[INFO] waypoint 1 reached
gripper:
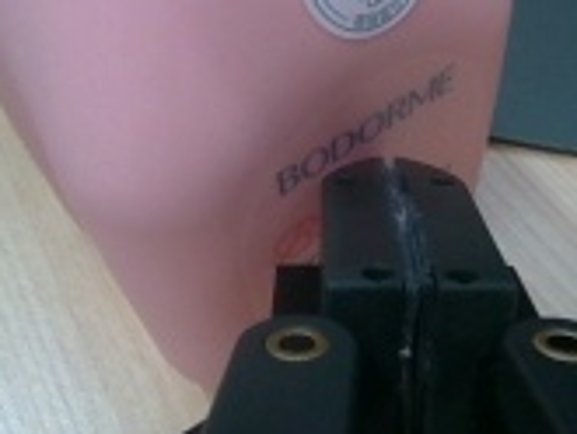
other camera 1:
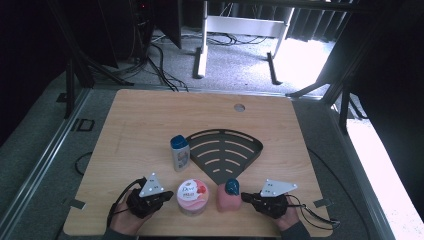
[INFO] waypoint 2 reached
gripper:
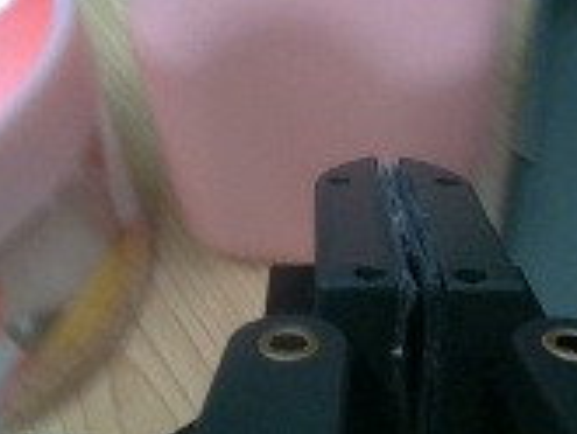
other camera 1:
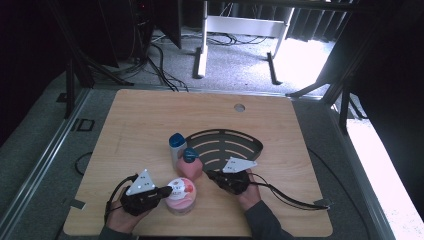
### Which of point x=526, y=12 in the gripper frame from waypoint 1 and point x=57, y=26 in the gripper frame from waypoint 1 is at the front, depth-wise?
point x=57, y=26 in the gripper frame from waypoint 1

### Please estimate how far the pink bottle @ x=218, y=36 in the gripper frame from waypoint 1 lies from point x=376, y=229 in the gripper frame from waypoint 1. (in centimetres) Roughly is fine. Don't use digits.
three centimetres

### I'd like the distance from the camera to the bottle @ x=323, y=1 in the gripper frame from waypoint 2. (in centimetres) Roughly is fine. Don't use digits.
twelve centimetres

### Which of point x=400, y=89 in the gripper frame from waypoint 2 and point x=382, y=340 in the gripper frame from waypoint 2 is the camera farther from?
point x=400, y=89 in the gripper frame from waypoint 2

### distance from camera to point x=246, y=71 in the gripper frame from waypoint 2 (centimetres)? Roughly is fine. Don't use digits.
thirteen centimetres

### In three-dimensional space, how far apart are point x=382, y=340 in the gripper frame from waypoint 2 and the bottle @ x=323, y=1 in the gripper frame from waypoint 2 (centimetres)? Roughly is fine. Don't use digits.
seven centimetres

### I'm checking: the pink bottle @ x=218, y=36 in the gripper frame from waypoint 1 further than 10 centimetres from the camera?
no

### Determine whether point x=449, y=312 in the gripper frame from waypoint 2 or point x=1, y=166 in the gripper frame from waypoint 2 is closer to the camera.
point x=449, y=312 in the gripper frame from waypoint 2

